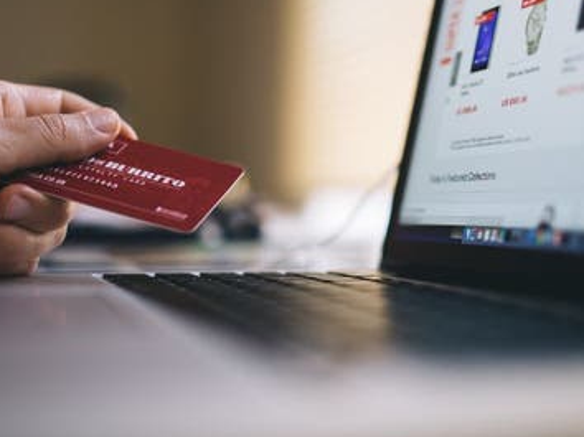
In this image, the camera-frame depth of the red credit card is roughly 0.458 m.
